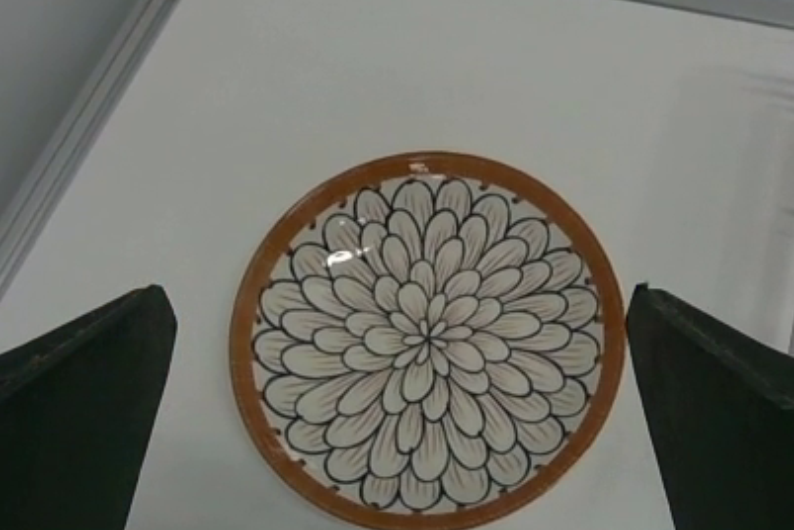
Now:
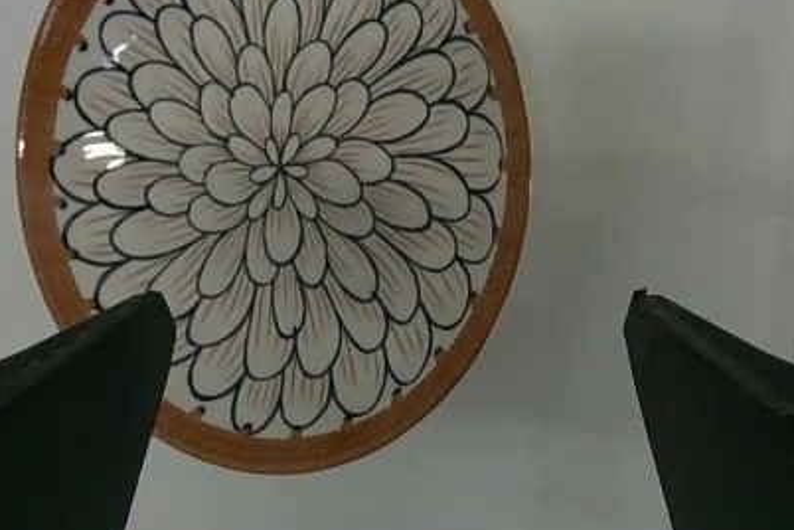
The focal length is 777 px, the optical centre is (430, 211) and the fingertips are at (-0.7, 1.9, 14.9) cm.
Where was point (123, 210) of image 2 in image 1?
[294, 340]
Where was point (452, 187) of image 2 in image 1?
[550, 373]
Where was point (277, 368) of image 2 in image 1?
[395, 472]
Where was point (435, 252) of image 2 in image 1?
[532, 411]
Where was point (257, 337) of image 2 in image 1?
[379, 449]
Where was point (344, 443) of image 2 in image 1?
[463, 518]
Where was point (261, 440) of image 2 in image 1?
[388, 513]
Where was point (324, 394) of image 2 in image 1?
[436, 492]
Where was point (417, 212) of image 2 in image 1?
[521, 386]
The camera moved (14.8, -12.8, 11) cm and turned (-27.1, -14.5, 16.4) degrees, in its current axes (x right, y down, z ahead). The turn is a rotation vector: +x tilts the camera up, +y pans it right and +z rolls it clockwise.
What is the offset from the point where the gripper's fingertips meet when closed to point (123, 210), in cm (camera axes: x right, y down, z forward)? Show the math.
Same point in image 1: (294, 340)
Lens distortion: small
Without the rotation = (294, 340) rotated by (27.1, 14.5, -16.4) degrees = (480, -27)
Disparity in x = 480 - 123 = 357 px
Pixels from centre = 480 - 430 = 50 px
Depth = (focal length × move right - pixels from centre × move ahead) / disparity = (777 × 14.8 - 50 × 11) / 357 = (11499.6 - 550) / 357 = 10949.6 / 357 = 30.7 cm
Right of the camera = (x - centre x) × depth / focal length = (123 - 430) × 30.7 / 777 = -12.1 cm
Down from the camera = (y - centre y) × depth / focal length = (210 - 211) × 30.7 / 777 = 0.0 cm
From the fingertips = (right, down, depth) - fingertips = (-12.1, 0.0, 30.7) - (-0.7, 1.9, 14.9) = (-11.4, -1.9, 15.8) cm
Would the fingertips close on that exact spot? no
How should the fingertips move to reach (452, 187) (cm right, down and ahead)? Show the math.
Same point in image 1: (550, 373)
Lens distortion: small
Without the rotation = (550, 373) rotated by (27.1, 14.5, -16.4) degrees = (762, -78)
Disparity in x = 762 - 452 = 310 px
Pixels from centre = 762 - 430 = 332 px
Depth = (focal length × move right - pixels from centre × move ahead) / disparity = (777 × 14.8 - 332 × 11) / 310 = (11499.6 - 3652) / 310 = 7847.6 / 310 = 25.3 cm
Right of the camera = (x - centre x) × depth / focal length = (452 - 430) × 25.3 / 777 = 0.7 cm
Down from the camera = (y - centre y) × depth / focal length = (187 - 211) × 25.3 / 777 = -0.8 cm
From the fingertips = (right, down, depth) - fingertips = (0.7, -0.8, 25.3) - (-0.7, 1.9, 14.9) = (1.4, -2.7, 10.4) cm
Would the fingertips close on that exact spot? no
